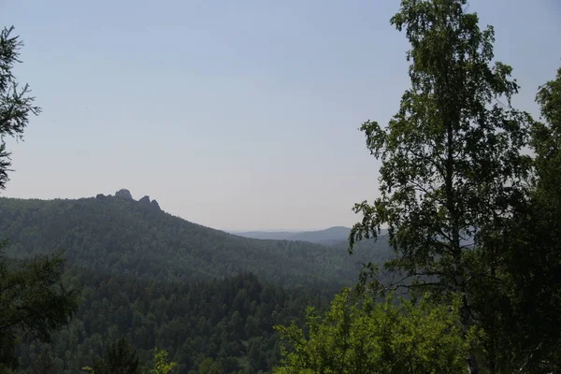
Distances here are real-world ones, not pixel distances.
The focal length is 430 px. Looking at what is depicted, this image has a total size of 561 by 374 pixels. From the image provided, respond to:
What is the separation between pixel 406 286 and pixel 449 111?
545cm

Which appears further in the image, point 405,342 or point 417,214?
point 417,214

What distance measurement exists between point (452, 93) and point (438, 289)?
6010 mm

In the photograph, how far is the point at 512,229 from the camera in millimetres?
12719

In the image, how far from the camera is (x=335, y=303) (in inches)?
428

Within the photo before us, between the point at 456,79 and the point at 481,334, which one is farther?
the point at 456,79

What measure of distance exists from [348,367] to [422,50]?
9.69 m

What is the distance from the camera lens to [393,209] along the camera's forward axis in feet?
42.4

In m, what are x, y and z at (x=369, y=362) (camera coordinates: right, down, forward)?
(2.14, 4.20, 10.20)

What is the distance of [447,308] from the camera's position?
1095cm

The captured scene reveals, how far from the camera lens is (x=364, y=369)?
10.2m

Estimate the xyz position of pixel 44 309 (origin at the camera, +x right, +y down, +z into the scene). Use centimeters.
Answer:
(-656, 339, 1184)

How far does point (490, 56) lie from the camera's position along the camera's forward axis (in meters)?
13.3

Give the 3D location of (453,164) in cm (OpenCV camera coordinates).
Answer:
(523, -69, 1291)

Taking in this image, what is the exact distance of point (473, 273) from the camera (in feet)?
43.5

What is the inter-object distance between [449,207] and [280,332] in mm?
6113

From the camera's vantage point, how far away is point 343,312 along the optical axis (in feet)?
35.1

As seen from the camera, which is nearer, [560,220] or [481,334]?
[481,334]

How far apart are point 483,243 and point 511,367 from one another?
392 centimetres

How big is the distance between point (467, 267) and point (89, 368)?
1682cm

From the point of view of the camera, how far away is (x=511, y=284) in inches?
530
